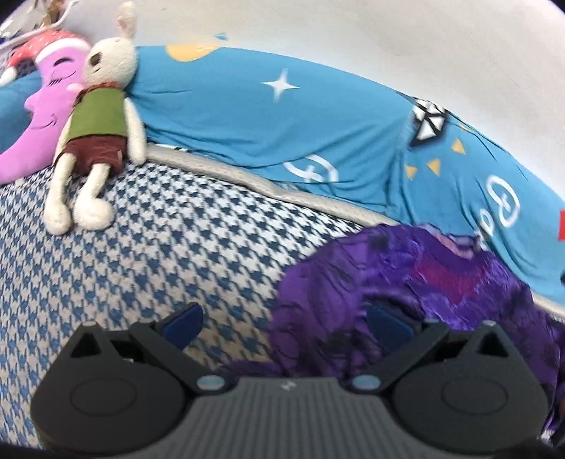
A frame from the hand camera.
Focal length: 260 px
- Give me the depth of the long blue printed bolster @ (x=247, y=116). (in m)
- 0.345 m
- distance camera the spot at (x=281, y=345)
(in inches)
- 8.1 in
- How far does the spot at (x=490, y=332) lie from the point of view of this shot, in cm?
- 7.4 cm
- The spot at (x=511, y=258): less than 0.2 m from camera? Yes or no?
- no
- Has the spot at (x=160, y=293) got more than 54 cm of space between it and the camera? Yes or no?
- no
